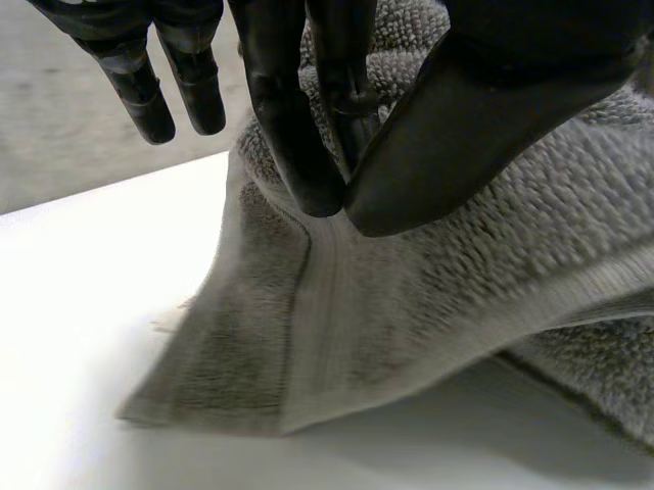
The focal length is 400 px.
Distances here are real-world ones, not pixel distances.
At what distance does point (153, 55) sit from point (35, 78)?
170 mm

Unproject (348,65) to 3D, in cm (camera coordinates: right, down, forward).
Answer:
(0.7, -5.9, 12.8)

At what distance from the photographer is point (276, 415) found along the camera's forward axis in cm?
26.9

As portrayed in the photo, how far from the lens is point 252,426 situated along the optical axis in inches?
10.70

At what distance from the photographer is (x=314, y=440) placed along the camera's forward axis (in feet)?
0.89

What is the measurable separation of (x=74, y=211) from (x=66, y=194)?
7.8cm

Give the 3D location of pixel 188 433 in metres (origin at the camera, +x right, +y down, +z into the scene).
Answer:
(-0.094, 0.125, 0.269)

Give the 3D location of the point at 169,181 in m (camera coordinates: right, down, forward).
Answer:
(-0.246, -0.104, 0.621)

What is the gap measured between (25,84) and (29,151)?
87 millimetres

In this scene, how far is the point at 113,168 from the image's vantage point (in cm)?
62.1

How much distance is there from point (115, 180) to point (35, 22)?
220 mm

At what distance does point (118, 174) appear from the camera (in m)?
0.63

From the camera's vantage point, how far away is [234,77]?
2.413 ft

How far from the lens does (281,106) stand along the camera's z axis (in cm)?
12.3

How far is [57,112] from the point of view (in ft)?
1.82

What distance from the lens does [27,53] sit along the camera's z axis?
0.52m
